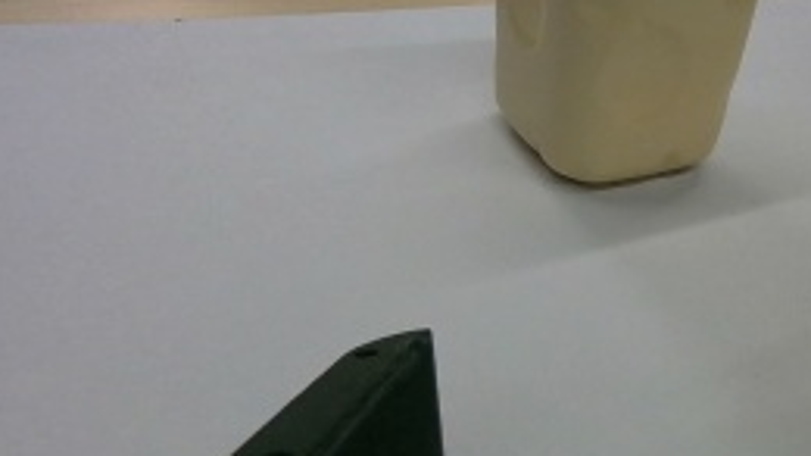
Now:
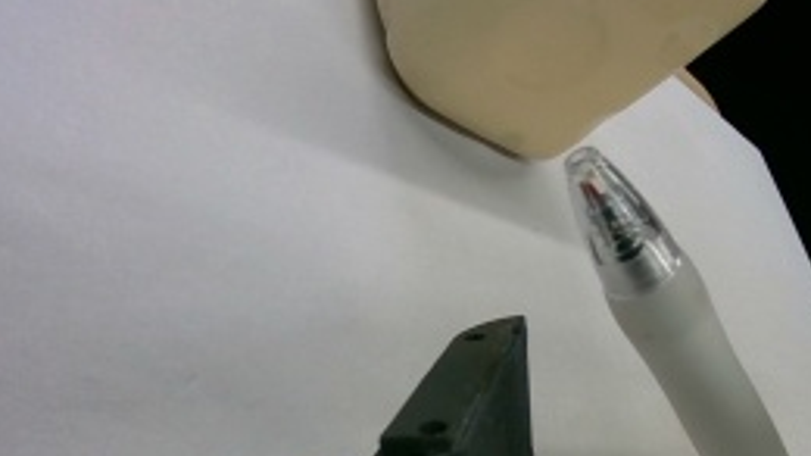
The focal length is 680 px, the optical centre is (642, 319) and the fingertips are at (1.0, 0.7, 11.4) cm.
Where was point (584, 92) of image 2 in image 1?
[694, 86]
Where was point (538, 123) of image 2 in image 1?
[679, 134]
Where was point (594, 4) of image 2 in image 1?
[652, 24]
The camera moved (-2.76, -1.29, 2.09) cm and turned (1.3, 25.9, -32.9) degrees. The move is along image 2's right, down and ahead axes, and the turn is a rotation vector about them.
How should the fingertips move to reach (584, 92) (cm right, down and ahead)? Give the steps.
In image 1: (694, 86)
Lens distortion: small
With the camera's turn undone = (694, 86) rotated by (-1.3, -25.9, 32.9) degrees = (515, 76)
Disparity in x = 515 - 584 = -69 px
Pixels from centre = 515 - 642 = -127 px
Depth = (focal length * move right - pixels from centre * move ahead) / disparity = (680 * (-2.76) - (-127) * 2.09) / (-69) = (-1876.8 - (-265.43)) / (-69) = -1611.37 / (-69) = 23.4 cm
Right of the camera = (x - centre x) * depth / focal length = (584 - 642) * 23.4 / 680 = -2.0 cm
Down from the camera = (y - centre y) * depth / focal length = (92 - 319) * 23.4 / 680 = -7.8 cm
Offset = (right, down, depth) - fingertips = (-2.0, -7.8, 23.4) - (1.0, 0.7, 11.4) = (-3.0, -8.5, 12.0) cm
Between the fingers? no
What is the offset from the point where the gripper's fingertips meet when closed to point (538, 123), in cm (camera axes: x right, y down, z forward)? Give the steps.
In image 1: (679, 134)
Lens distortion: small
With the camera's turn undone = (679, 134) rotated by (-1.3, -25.9, 32.9) degrees = (475, 105)
Disparity in x = 475 - 538 = -63 px
Pixels from centre = 475 - 642 = -167 px
Depth = (focal length * move right - pixels from centre * move ahead) / disparity = (680 * (-2.76) - (-167) * 2.09) / (-63) = (-1876.8 - (-349.03)) / (-63) = -1527.77 / (-63) = 24.3 cm
Right of the camera = (x - centre x) * depth / focal length = (538 - 642) * 24.3 / 680 = -3.7 cm
Down from the camera = (y - centre y) * depth / focal length = (123 - 319) * 24.3 / 680 = -7.0 cm
Offset = (right, down, depth) - fingertips = (-3.7, -7.0, 24.3) - (1.0, 0.7, 11.4) = (-4.7, -7.7, 12.9) cm
Between the fingers? no
